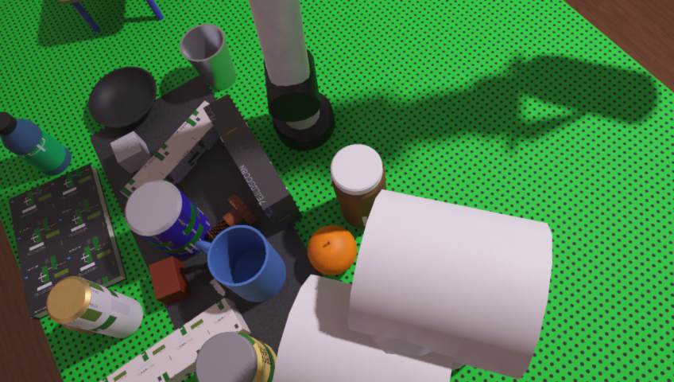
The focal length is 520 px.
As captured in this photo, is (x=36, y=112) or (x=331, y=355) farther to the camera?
(x=36, y=112)

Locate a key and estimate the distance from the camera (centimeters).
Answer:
(208, 278), 70.4 centimeters

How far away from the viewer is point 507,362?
0.306m

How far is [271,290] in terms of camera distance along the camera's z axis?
2.185 ft

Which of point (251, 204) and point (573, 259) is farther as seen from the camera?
point (251, 204)

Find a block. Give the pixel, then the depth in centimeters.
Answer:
(131, 152), 75.7 centimeters

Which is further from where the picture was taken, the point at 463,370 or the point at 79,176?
the point at 79,176

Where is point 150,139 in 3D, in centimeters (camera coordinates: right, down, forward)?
(-29.1, -8.0, 80.8)

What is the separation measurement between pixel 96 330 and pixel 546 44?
2.429 ft

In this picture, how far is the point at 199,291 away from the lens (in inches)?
27.64

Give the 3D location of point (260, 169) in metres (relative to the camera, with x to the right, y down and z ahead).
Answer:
(-0.098, -0.027, 0.663)

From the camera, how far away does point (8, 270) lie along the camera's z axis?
69.33 inches

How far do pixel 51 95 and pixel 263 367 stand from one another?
610mm

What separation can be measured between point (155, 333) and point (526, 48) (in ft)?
2.213

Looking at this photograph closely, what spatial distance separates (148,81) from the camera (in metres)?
0.835

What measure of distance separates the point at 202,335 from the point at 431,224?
42.0 centimetres

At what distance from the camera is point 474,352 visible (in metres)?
0.309

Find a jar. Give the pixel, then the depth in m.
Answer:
(357,182), 0.590 m

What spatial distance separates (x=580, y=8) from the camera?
6.197ft

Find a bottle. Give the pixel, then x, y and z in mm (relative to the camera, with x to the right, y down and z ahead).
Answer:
[33, 145], at (-431, -65, 736)

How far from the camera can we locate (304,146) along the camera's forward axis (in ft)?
2.460
